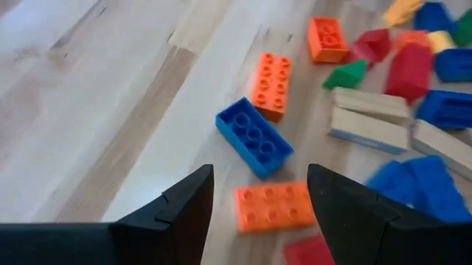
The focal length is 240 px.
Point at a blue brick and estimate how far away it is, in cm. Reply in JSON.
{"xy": [453, 62], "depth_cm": 26.6}
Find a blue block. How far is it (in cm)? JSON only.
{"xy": [264, 150], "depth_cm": 19.5}
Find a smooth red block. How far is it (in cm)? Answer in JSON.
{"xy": [408, 81], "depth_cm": 23.4}
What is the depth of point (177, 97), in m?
0.225
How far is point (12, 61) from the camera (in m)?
0.217
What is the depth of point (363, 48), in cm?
25.8
